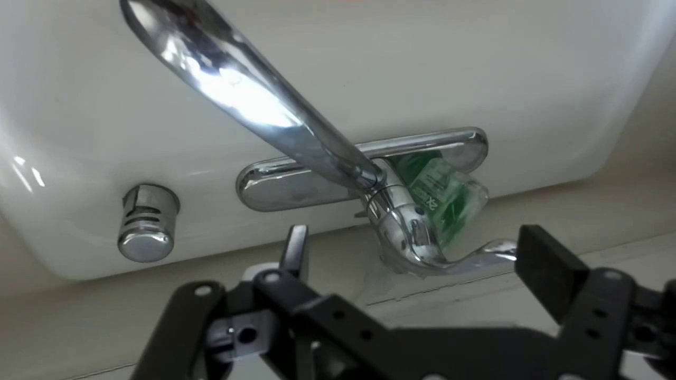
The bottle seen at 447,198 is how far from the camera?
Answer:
I'd say 0.332 meters.
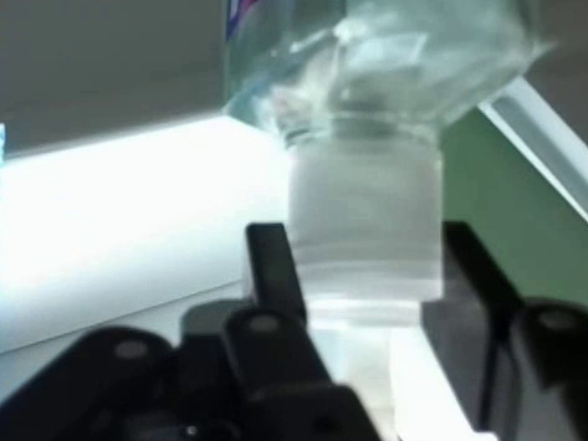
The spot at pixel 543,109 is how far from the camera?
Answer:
I'd say 0.337 meters.
